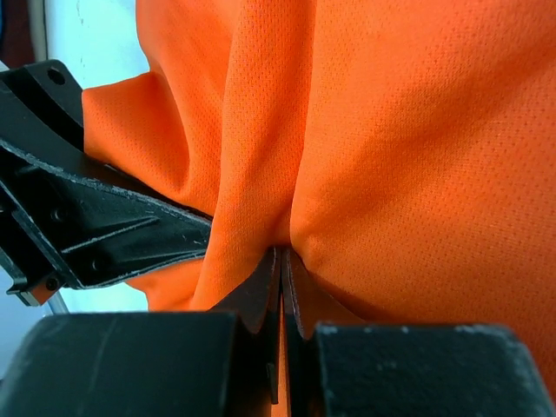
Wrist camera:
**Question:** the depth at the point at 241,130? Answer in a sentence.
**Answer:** From where the picture was taken, the point at 241,130 is about 4.6 inches away.

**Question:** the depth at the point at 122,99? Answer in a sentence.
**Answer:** From where the picture was taken, the point at 122,99 is about 5.8 inches away.

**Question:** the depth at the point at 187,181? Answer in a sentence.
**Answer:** From where the picture was taken, the point at 187,181 is about 5.7 inches away.

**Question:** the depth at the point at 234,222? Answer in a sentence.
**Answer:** From where the picture was taken, the point at 234,222 is about 5.1 inches away.

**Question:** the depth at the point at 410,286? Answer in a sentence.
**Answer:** From where the picture was taken, the point at 410,286 is about 4.1 inches away.

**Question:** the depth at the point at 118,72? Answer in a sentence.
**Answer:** From where the picture was taken, the point at 118,72 is about 9.9 inches away.

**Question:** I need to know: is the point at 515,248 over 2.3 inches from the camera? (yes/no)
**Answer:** yes

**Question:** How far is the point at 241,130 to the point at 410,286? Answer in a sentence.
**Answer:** The distance of the point at 241,130 from the point at 410,286 is about 2.9 inches.

